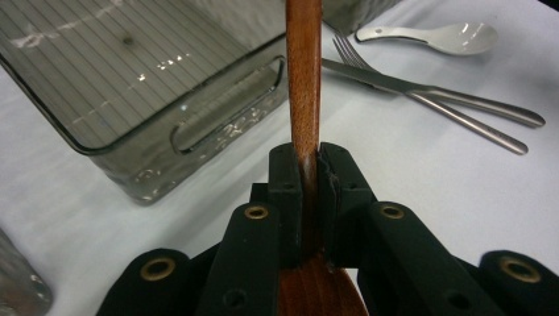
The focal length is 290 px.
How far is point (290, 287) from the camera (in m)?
0.078
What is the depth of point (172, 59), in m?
0.236
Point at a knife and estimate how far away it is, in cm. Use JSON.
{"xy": [421, 88], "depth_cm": 24.8}
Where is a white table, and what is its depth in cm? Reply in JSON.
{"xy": [427, 191], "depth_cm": 21.5}
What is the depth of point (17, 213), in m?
0.171
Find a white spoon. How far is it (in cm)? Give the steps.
Position in the image: (442, 37)
Edge pixels: (356, 38), (496, 38)
Size in the image = 496 − 356 = 140 px
Physical size ≈ 14.0 cm
Distance from the camera = focal length × physical size / size in the image = 290 × 14.0 / 140 = 29.0 cm
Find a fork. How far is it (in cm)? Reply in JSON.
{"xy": [448, 116], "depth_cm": 24.7}
